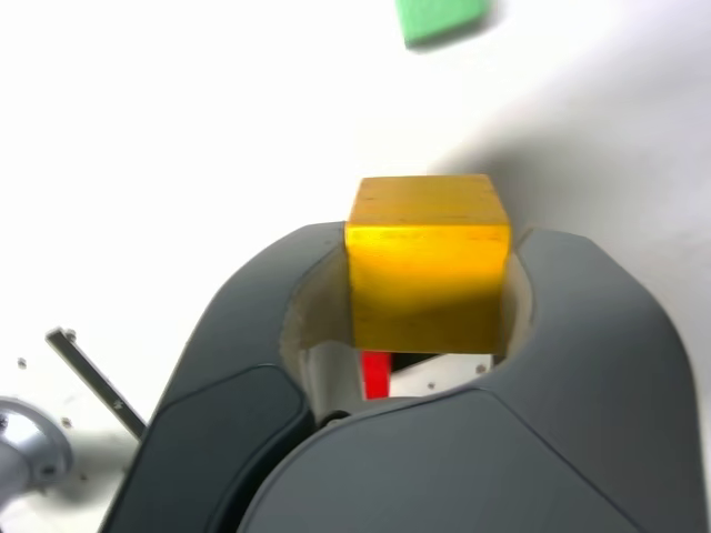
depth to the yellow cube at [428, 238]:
4 inches
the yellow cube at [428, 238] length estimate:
2 inches
